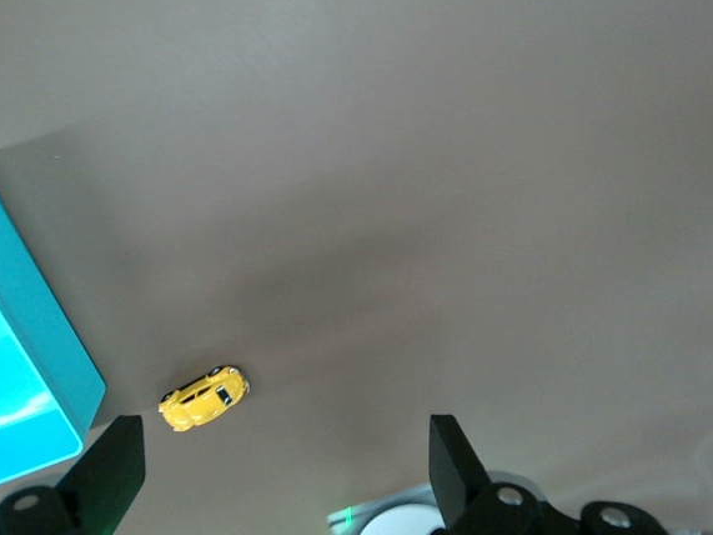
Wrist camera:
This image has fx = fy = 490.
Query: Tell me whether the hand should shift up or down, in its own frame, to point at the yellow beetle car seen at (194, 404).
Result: Down.
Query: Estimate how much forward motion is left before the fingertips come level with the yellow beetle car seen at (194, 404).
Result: Approximately 37.7 cm.
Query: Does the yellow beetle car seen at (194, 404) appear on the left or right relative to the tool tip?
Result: Left.
